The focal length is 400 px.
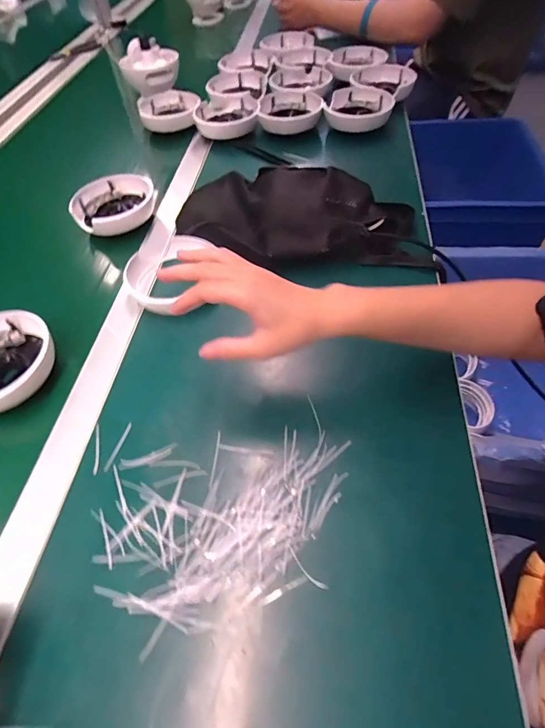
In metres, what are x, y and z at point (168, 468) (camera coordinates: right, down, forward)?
(-0.093, 0.092, 0.349)

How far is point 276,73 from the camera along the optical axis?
81.0 cm

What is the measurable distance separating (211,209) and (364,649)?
0.495 meters

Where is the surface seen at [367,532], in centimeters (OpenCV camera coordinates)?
(7.3, 13.1, 30.8)

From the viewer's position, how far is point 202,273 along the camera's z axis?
1.038 ft

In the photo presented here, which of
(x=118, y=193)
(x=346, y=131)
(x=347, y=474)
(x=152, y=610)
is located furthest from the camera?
(x=346, y=131)

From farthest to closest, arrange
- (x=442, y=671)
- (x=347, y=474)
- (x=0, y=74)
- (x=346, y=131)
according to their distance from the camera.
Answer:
(x=0, y=74), (x=346, y=131), (x=347, y=474), (x=442, y=671)

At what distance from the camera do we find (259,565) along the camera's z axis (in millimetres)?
297

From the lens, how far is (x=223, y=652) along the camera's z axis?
0.267 meters

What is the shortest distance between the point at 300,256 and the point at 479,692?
16.29 inches

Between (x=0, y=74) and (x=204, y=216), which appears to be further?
(x=0, y=74)

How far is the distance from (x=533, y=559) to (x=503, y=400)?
1.868 ft

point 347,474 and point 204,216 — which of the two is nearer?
point 347,474

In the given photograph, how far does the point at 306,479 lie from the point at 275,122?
0.620 meters

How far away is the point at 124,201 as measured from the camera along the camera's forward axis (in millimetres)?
601

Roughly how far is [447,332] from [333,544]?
0.192 metres

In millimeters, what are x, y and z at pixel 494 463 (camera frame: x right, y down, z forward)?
(285, 128, 516)

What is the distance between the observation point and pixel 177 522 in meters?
0.319

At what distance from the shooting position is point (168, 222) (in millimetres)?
599

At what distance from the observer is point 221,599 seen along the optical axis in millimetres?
284

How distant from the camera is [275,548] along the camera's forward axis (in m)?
0.304

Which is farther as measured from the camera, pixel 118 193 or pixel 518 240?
pixel 518 240

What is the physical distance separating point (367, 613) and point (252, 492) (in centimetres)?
11.9
